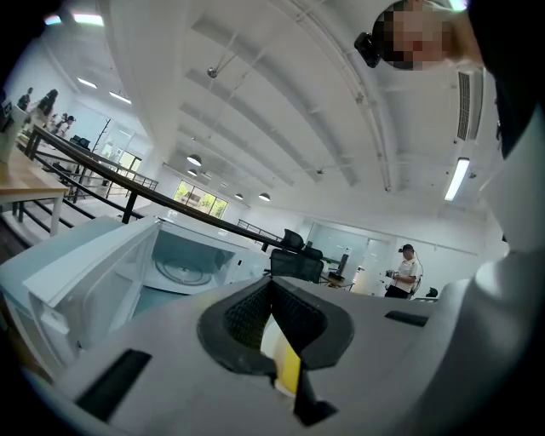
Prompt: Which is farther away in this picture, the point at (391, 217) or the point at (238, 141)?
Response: The point at (238, 141).

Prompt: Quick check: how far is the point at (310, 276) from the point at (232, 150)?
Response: 4.83m.

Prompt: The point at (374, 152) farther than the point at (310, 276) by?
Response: 0.53m.

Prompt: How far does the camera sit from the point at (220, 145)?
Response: 4.31m.

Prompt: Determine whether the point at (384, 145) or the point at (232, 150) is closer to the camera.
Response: The point at (384, 145).

